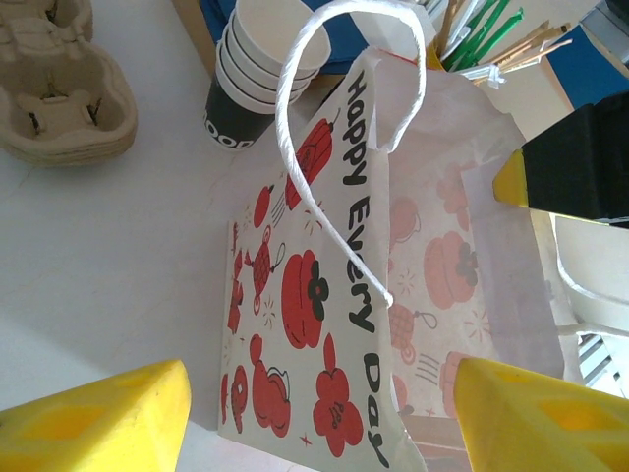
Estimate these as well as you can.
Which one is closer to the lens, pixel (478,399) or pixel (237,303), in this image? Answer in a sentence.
It looks like pixel (478,399) is nearer.
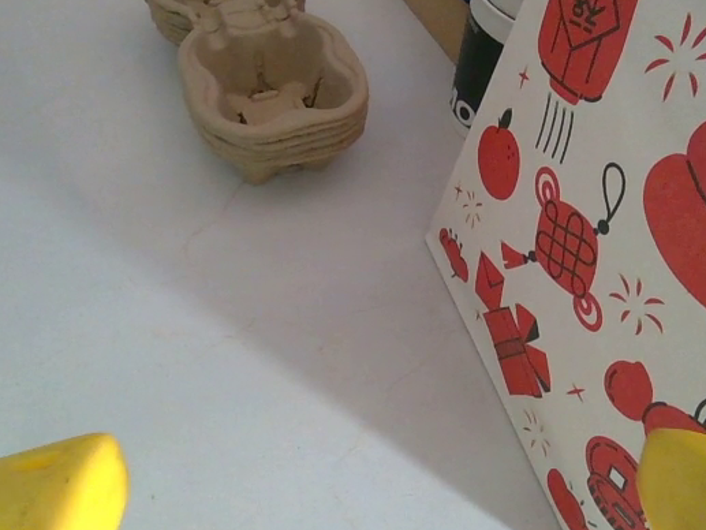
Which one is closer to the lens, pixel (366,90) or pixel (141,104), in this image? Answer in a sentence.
It looks like pixel (366,90) is nearer.
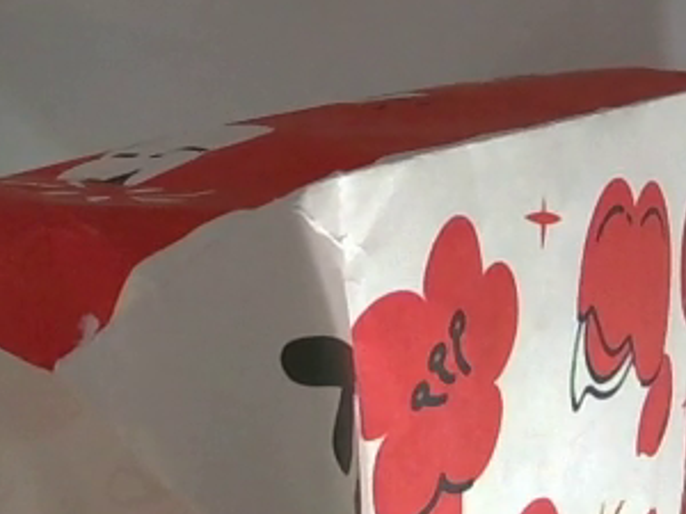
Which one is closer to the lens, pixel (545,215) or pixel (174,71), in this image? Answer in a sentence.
It looks like pixel (545,215) is nearer.
